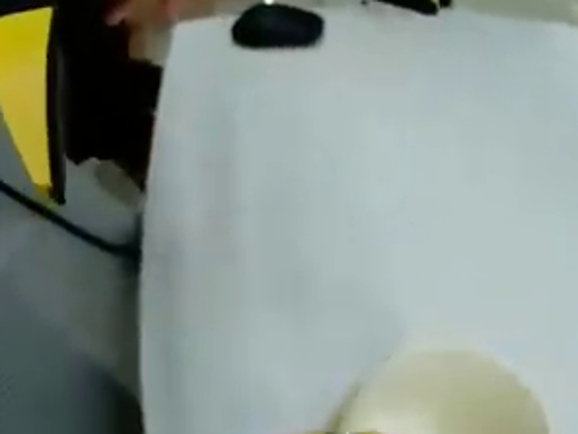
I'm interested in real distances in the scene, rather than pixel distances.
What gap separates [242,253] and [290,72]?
0.651ft

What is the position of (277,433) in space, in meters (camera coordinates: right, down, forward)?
(-0.009, 0.116, 0.202)

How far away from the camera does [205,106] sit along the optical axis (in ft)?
1.164

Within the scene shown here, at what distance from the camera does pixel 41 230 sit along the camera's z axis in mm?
212

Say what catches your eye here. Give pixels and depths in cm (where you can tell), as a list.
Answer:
- dark computer mouse (273,26): 39.9 cm
- white table (471,187): 29.5 cm
- paper cup (468,427)

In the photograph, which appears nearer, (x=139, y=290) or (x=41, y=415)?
(x=41, y=415)

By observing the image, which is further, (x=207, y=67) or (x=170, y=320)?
(x=207, y=67)

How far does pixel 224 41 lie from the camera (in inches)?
16.46

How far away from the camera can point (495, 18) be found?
0.468 m

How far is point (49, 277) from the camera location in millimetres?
211

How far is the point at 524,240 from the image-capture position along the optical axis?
10.50 inches

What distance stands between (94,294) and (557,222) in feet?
1.110

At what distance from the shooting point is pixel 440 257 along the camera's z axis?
26.0cm

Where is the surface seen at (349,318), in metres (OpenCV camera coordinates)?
(0.036, 0.060, 0.239)

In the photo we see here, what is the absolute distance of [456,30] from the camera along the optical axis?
43.9cm

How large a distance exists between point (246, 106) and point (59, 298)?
221 mm

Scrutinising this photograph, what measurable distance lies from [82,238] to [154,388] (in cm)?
10.3

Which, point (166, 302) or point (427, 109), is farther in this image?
point (427, 109)
